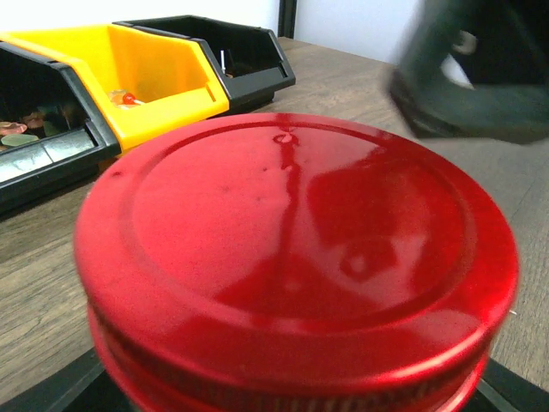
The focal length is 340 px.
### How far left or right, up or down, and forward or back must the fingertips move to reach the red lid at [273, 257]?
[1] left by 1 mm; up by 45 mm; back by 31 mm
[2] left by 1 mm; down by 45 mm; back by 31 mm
[1] left by 1 mm; up by 45 mm; back by 31 mm

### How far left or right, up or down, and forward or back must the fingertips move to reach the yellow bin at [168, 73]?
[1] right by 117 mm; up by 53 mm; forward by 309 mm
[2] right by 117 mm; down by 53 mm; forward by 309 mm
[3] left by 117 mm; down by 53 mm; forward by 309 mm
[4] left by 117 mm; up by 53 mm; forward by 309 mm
[4] left by 117 mm; up by 53 mm; forward by 309 mm

